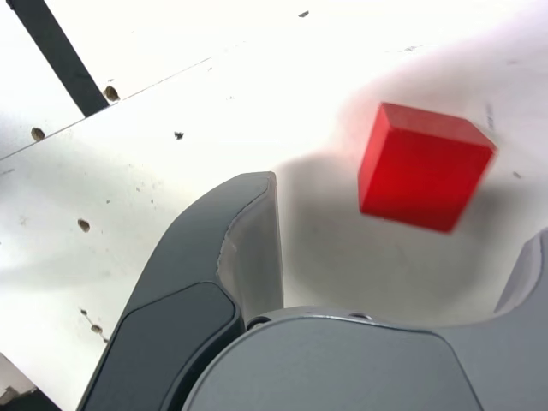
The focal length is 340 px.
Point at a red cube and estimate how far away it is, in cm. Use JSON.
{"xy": [426, 158], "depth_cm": 12.5}
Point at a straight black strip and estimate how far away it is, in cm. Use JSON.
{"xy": [35, 14], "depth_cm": 17.0}
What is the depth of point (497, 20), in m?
0.132
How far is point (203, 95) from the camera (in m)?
0.172
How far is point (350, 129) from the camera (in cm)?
16.5
